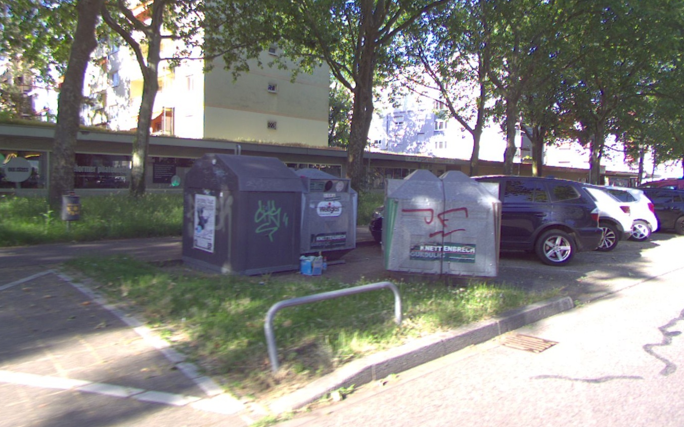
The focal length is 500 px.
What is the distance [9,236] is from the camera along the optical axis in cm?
864

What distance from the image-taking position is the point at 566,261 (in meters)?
9.93

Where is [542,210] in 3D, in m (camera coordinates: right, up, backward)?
(3.77, 0.07, -9.95)

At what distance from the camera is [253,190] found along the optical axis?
714cm

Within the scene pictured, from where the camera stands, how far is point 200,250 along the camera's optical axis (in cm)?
779

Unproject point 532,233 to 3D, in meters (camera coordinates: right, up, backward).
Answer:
(3.59, -0.35, -9.99)

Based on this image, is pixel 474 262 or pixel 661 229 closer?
pixel 474 262

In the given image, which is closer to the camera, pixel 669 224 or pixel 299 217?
pixel 299 217

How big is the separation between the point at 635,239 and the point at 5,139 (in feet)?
83.9

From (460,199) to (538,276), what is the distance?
2514mm

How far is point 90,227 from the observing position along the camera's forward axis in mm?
9575

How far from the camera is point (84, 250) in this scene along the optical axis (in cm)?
816

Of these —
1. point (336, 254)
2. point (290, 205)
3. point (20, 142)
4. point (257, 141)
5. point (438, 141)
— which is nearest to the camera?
point (290, 205)

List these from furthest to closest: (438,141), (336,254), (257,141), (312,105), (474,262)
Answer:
1. (438,141)
2. (312,105)
3. (257,141)
4. (336,254)
5. (474,262)

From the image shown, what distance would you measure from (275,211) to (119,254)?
257cm

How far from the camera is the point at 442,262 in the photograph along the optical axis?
6930 millimetres

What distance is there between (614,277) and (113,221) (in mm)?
9338

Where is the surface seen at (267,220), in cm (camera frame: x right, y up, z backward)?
(-112, -10, -743)

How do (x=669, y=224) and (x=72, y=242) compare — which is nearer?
(x=72, y=242)

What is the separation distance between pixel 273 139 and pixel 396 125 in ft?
144

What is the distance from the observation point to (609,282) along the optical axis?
27.0 ft

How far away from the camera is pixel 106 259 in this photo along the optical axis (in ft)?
24.3

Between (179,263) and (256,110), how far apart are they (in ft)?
95.8
